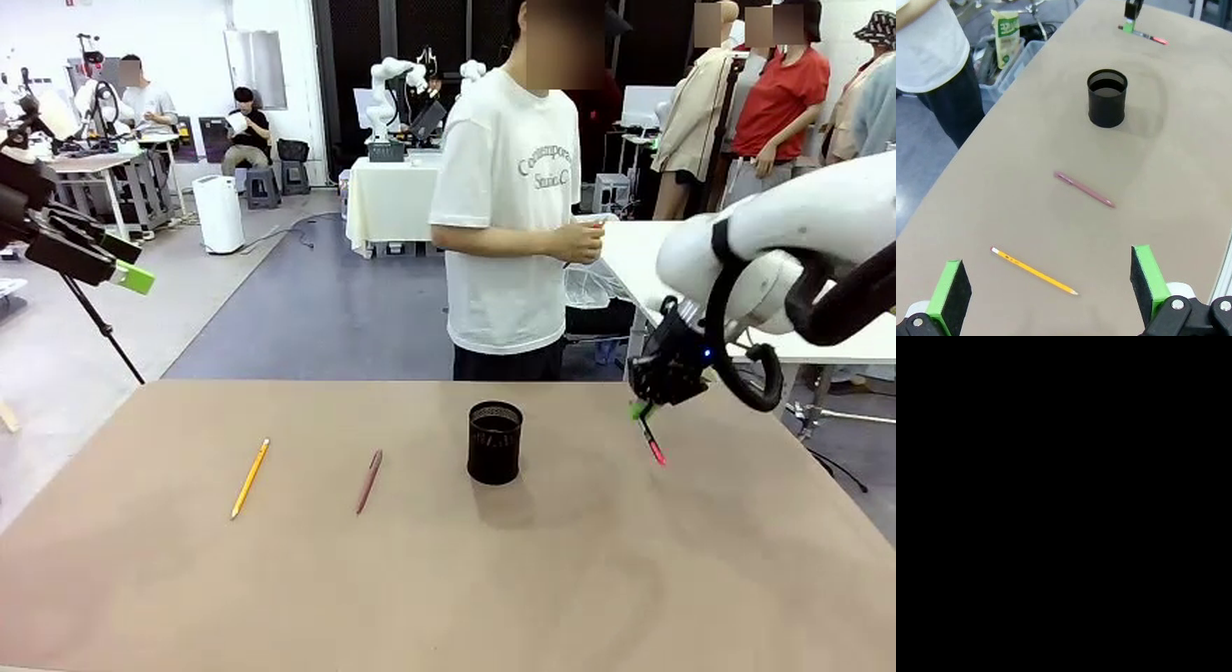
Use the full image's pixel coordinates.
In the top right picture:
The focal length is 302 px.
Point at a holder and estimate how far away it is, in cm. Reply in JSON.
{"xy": [1107, 97], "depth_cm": 57.0}
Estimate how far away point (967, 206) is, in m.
0.608
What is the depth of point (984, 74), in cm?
189.0
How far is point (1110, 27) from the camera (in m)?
0.828
